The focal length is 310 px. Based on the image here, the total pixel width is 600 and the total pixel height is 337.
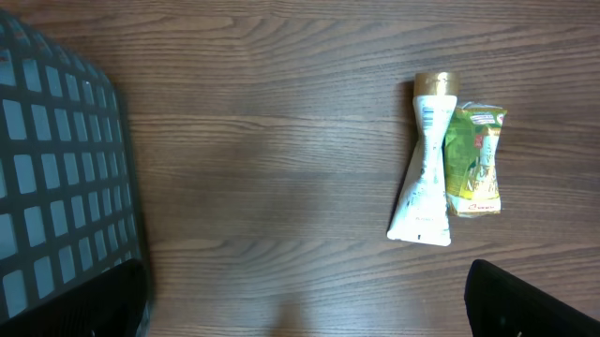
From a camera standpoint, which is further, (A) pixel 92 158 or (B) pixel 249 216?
(B) pixel 249 216

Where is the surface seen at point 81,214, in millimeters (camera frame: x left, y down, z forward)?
(190, 39, 259)

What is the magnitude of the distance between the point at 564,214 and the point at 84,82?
0.589 meters

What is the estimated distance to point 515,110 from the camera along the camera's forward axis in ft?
1.282

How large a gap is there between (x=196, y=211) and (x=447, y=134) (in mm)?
331

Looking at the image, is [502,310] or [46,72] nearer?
[502,310]

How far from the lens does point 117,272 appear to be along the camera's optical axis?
0.080 meters

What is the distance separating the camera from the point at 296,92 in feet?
1.274

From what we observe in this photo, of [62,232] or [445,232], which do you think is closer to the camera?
[62,232]

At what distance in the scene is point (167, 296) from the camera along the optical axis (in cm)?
41.0

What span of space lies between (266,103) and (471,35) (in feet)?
0.899

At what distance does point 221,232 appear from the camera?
1.321ft

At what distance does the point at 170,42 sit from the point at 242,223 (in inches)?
9.81

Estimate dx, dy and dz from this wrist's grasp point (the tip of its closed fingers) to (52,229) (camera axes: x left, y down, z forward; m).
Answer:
(0.184, 0.011, 0.128)

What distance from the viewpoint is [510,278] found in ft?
0.253

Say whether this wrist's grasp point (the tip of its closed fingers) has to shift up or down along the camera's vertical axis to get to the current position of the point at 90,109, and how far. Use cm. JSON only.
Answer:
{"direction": "up", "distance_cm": 9.2}

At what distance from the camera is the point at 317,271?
16.01 inches

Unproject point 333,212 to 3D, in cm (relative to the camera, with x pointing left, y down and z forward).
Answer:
(-4.2, 5.7, 40.1)

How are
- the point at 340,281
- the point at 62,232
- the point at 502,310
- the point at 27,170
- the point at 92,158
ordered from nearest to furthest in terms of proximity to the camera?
the point at 502,310, the point at 27,170, the point at 62,232, the point at 92,158, the point at 340,281

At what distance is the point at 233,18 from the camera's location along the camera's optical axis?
38.1 cm

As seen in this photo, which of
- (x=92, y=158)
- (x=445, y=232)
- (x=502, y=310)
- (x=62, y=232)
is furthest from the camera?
(x=445, y=232)

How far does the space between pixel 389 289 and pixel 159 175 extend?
34.1 cm

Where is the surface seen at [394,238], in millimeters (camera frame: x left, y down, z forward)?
(-119, 89, 392)

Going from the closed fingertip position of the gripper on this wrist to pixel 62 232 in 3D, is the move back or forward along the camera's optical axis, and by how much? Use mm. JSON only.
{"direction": "forward", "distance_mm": 138}

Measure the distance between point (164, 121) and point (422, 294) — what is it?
41.2 cm

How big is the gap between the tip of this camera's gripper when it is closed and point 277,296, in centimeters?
34.4

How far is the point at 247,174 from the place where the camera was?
1.301ft
